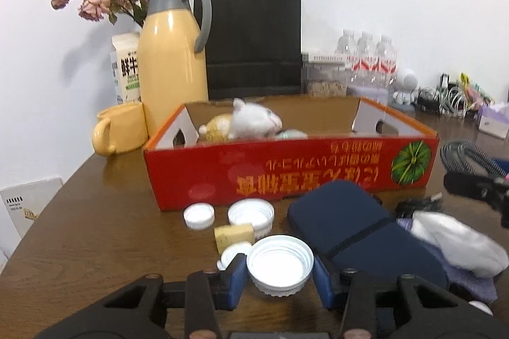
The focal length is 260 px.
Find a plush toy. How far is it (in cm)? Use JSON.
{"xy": [252, 120], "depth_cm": 30.0}
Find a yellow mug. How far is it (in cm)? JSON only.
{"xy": [120, 130], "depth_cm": 39.9}
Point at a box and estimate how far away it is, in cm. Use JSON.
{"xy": [187, 173], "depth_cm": 24.0}
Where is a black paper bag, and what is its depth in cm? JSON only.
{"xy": [254, 41], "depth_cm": 53.5}
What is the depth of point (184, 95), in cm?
44.0
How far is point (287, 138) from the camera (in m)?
0.24
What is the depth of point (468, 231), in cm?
19.4
